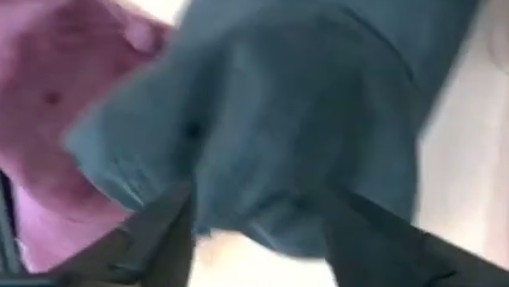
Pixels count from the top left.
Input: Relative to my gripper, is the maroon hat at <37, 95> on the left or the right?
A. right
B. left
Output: B. left
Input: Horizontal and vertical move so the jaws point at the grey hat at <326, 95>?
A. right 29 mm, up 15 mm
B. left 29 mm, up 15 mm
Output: A. right 29 mm, up 15 mm
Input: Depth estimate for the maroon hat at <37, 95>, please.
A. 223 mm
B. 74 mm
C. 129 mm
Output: A. 223 mm
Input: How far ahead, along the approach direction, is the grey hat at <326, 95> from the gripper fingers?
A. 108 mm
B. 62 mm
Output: B. 62 mm
